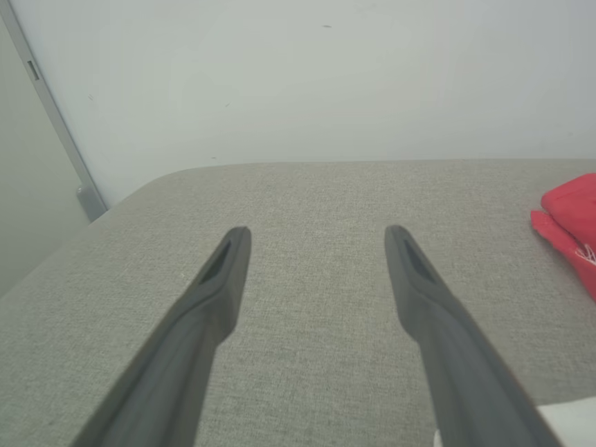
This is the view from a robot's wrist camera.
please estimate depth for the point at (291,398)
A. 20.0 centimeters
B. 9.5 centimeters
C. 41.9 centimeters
A
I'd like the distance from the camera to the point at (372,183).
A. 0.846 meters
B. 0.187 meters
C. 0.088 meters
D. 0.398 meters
D
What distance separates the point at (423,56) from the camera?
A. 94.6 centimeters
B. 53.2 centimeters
B
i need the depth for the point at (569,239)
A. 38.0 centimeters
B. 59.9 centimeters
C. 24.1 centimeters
C
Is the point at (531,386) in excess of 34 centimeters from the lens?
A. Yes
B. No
B
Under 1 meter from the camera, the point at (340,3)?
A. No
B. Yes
B
